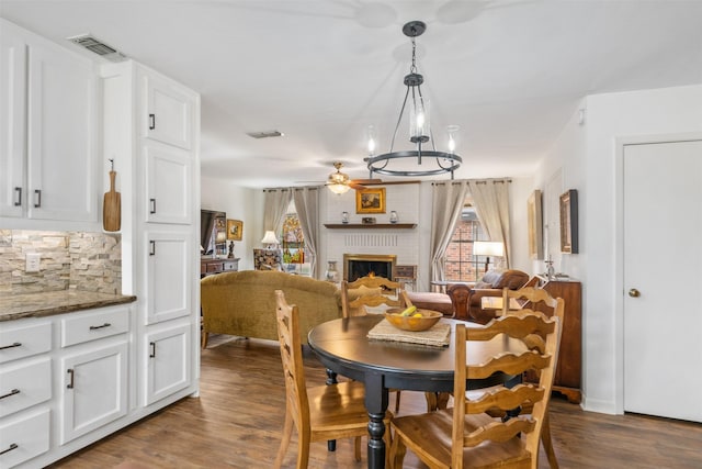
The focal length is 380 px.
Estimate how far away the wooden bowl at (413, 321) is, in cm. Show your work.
Opposite edges: (384, 315), (442, 316)
Actual size ≈ 30.1 cm
Apparent size = √((442 − 384)² + (316 − 315)²) = 58 px
Distance = focal length × actual size / apparent size = 380 × 30.1 / 58 = 197.2 cm
